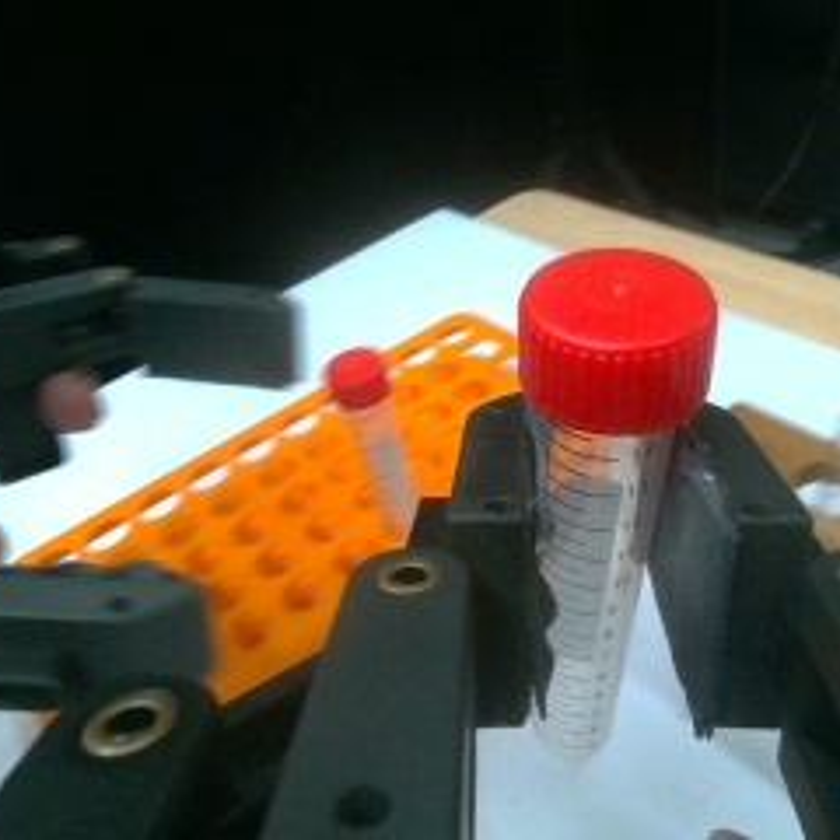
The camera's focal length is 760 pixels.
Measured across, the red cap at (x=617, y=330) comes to 2.0 centimeters.
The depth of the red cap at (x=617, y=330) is 7.5 centimeters.
